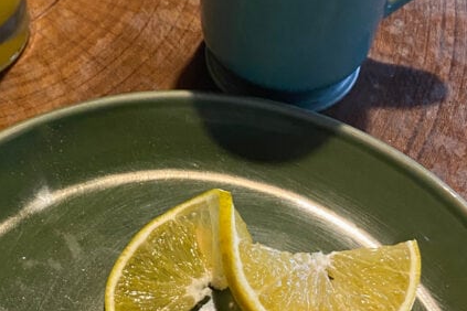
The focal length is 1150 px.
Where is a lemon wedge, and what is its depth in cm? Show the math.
Pixel: (318, 290)
Opposite edges: (223, 269), (409, 308)
Size in the image = √((409 - 223)² + (308 - 269)²) = 190 px
Actual size ≈ 6.1 cm
Depth = focal length · actual size / size in the image = 1150 · 6.1 / 190 = 36.9 cm
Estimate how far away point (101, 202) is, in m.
0.40
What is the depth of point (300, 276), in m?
0.38
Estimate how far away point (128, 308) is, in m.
0.38
